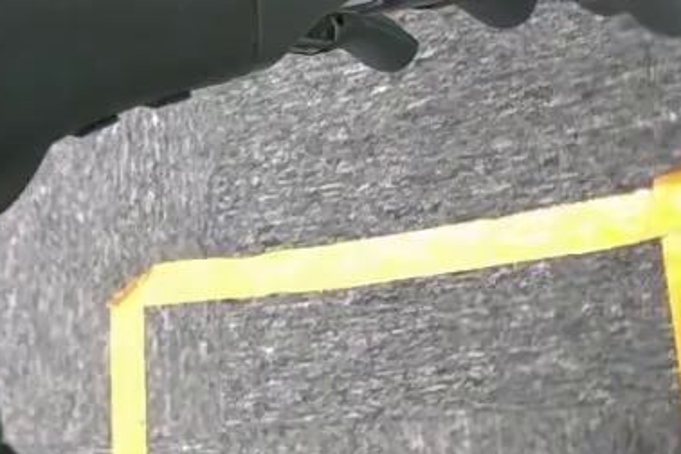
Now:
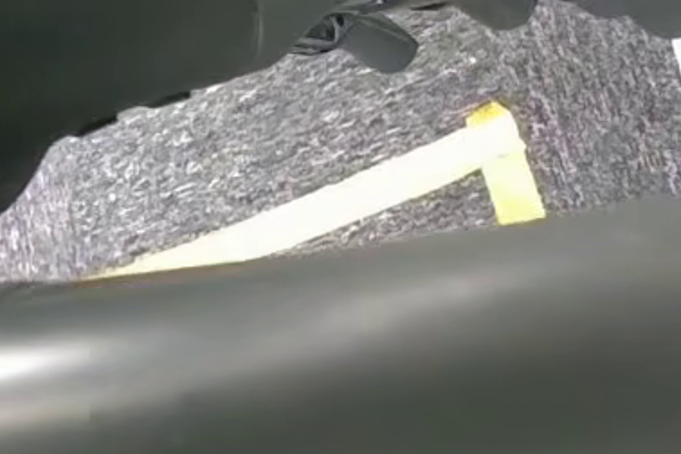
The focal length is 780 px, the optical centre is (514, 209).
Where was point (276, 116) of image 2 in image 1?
[443, 132]
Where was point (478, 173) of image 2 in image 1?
[655, 242]
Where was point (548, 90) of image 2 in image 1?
out of view
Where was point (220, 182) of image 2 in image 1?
[370, 189]
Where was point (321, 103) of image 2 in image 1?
[495, 129]
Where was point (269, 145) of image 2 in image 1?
[429, 161]
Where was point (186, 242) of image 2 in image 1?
[322, 244]
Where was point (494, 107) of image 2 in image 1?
out of view
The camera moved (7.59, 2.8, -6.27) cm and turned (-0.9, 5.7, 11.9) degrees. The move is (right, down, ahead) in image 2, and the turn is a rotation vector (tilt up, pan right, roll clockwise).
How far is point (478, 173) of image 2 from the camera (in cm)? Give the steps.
Same point in image 1: (655, 242)
Lens distortion: small
With the camera's turn undone = (655, 242) rotated by (0.9, -5.7, -11.9) degrees = (579, 208)
Parallax in x = 579 - 478 = 101 px
Pixels from centre = 579 - 514 = 65 px
Depth = (focal length * move right - pixels from centre * move ahead) / parallax = (780 * 7.59 - 65 * (-6.27)) / 101 = (5920.2 - (-407.55)) / 101 = 6327.75 / 101 = 62.7 cm
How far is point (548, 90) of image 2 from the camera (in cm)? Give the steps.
Same point in image 1: out of view, so can't triangulate
Depth by eye ≈ 61.2 cm
